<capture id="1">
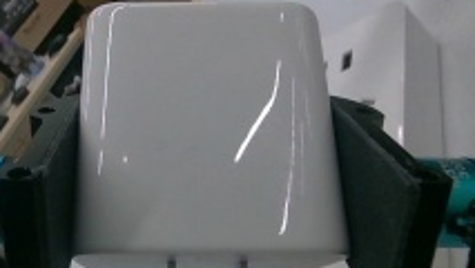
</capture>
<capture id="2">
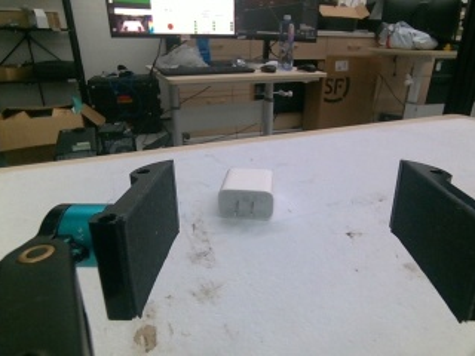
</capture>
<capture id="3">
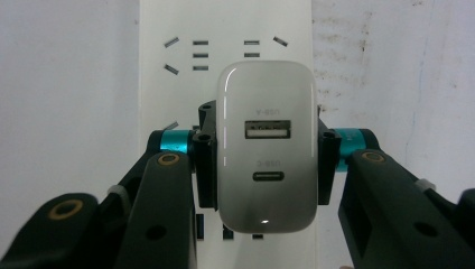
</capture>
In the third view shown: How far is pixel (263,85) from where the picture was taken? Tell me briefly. Measured from the camera, pixel (263,85) is 9.0 cm away.
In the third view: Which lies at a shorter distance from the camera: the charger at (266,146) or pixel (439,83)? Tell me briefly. Depth-wise, of the charger at (266,146) and pixel (439,83), the nearer is the charger at (266,146).
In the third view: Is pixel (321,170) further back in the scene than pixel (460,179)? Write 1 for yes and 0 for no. 0
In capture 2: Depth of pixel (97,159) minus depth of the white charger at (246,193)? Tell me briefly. From the viewpoint, pixel (97,159) is farther than the white charger at (246,193) by approximately 14.1 cm.
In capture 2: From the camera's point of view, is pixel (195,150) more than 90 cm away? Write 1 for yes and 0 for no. 0
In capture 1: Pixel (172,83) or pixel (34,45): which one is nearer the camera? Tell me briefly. Out of pixel (172,83) and pixel (34,45), closest to the camera is pixel (172,83).
